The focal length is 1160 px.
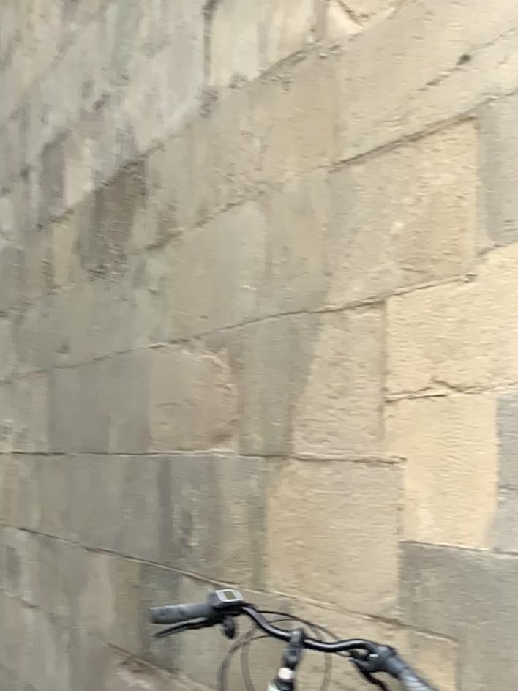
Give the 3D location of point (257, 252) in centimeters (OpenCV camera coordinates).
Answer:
(0, -24, 312)

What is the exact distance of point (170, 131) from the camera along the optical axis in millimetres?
3757

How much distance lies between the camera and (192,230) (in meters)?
3.57

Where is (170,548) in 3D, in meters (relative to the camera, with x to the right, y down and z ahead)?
(-0.28, 0.64, 3.66)

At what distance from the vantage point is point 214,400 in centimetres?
329

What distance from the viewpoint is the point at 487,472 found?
7.00 feet

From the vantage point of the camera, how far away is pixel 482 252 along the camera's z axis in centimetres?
221

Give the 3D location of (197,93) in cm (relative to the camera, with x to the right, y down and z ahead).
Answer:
(-18, -74, 356)

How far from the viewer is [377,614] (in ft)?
8.05

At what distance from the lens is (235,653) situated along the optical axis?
318cm

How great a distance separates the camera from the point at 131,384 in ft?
13.2

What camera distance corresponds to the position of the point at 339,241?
271 centimetres
